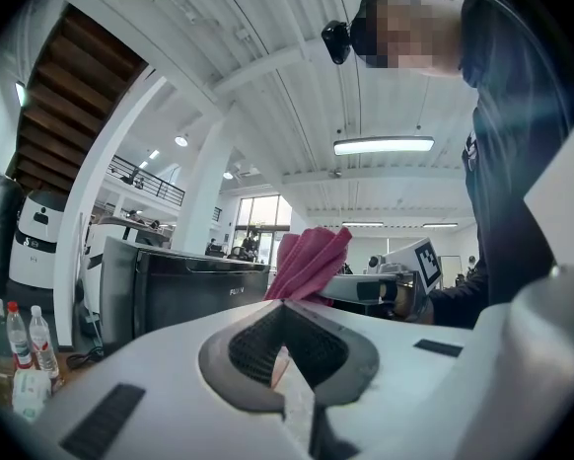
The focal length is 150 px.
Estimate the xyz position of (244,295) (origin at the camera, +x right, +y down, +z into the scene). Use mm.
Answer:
(-116, 181, 381)

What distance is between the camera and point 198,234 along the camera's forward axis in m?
1.142

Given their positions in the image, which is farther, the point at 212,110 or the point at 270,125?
the point at 270,125

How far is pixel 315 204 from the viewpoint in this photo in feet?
13.507

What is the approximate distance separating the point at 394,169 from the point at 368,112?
3.880 feet

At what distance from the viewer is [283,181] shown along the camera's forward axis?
2817 mm

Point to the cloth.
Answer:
(307, 265)

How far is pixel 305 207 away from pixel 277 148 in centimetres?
231.1

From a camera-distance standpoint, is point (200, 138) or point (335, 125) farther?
point (200, 138)

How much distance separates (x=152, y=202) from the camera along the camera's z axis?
4.663 metres

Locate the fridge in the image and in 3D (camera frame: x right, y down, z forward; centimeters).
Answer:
(179,289), at (-17.9, 10.1, 20.6)

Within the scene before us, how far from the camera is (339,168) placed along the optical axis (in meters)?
2.440

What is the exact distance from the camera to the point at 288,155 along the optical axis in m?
2.295

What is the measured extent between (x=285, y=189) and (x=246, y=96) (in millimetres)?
1910

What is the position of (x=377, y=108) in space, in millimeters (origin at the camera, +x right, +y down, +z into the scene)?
(1023, -1350, 1233)

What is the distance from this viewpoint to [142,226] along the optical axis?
103.5 cm

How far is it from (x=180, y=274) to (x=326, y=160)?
2564mm

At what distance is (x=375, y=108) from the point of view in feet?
4.062
